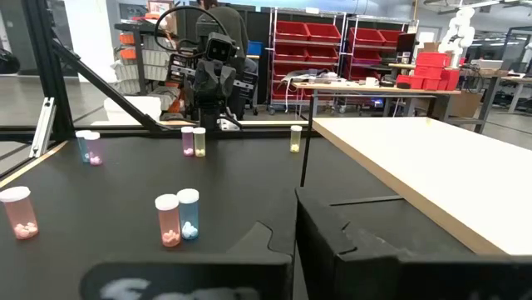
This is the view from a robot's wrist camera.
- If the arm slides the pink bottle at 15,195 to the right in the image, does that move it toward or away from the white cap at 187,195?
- toward
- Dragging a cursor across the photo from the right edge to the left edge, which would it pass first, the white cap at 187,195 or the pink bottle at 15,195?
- the white cap
